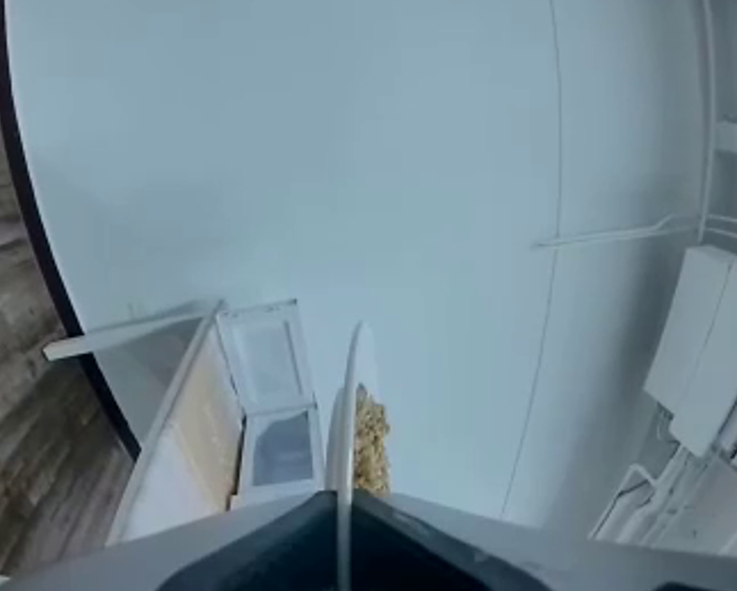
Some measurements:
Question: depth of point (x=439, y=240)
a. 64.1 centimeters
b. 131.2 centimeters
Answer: b

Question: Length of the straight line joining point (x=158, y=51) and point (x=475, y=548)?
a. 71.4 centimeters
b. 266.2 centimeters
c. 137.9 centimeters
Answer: c

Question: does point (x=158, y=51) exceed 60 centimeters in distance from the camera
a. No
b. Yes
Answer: b

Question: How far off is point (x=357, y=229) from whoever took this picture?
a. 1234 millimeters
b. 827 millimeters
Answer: a

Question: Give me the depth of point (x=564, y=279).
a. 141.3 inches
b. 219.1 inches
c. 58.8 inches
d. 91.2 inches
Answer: c

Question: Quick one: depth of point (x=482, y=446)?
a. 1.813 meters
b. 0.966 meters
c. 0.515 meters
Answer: a

